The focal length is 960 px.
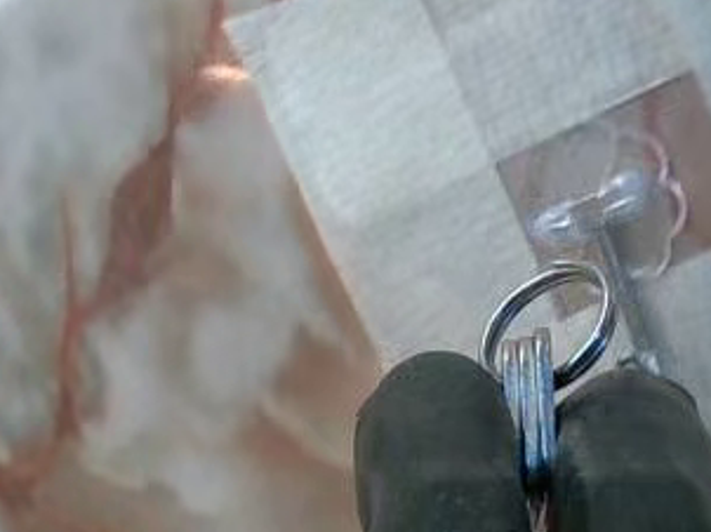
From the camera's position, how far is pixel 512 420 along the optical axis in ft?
0.340

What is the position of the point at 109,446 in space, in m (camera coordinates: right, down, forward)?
(-0.053, 0.040, 0.211)

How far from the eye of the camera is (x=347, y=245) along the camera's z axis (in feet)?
0.516

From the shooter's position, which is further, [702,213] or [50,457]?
[50,457]

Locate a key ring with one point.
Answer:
(547, 323)

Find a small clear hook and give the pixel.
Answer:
(613, 231)

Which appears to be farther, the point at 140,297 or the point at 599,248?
the point at 140,297

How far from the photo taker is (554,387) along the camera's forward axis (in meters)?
0.113

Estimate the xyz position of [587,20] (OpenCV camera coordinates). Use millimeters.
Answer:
(30, -32, 124)

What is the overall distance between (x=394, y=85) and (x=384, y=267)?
28 millimetres

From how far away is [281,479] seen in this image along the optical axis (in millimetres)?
181

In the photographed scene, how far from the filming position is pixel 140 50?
6.83 inches

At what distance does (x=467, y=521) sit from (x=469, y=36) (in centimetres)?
8.4

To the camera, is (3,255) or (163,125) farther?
(3,255)

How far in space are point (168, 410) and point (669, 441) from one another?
12.6cm

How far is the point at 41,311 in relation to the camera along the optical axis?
0.211m

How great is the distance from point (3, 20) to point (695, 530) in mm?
169

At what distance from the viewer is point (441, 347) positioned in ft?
0.495

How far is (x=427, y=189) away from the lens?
14.5 cm
